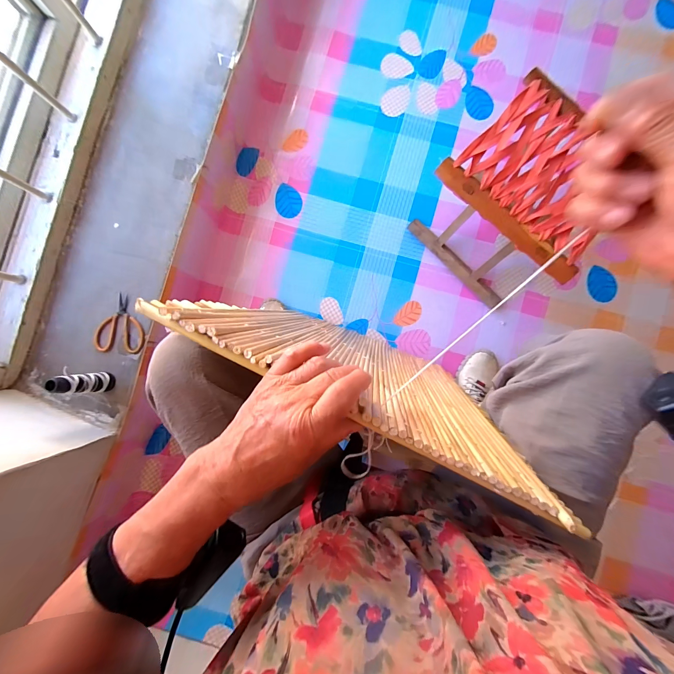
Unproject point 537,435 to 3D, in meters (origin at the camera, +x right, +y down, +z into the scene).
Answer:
(0.232, 0.114, 0.347)

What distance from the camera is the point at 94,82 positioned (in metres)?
0.573

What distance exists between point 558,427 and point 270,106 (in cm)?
87.0

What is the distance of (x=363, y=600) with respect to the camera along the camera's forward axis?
0.675 ft

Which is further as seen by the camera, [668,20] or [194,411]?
[668,20]

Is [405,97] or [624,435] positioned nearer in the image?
[624,435]

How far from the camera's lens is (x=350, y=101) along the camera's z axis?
74.4 centimetres

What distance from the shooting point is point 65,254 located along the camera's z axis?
597mm

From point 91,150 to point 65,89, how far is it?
0.339 feet

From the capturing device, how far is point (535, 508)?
239mm

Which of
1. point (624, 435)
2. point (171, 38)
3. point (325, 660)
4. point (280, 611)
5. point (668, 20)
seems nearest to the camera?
point (325, 660)

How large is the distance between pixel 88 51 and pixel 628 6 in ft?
3.941

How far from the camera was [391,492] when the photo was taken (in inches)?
12.92

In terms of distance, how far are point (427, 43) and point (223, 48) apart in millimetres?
492

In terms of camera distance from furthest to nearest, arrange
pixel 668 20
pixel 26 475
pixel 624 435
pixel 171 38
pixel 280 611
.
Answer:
pixel 668 20
pixel 171 38
pixel 26 475
pixel 624 435
pixel 280 611

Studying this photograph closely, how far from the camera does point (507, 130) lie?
49.5cm

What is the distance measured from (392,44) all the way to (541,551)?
1021 millimetres

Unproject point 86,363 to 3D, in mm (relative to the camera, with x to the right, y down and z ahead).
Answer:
(-502, 54, 599)

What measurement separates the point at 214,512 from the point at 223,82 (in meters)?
0.765

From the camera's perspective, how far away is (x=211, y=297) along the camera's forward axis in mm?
732

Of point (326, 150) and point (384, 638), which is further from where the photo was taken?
point (326, 150)

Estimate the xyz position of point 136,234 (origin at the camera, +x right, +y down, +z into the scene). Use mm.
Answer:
(-396, -202, 590)

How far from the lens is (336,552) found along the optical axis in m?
0.247
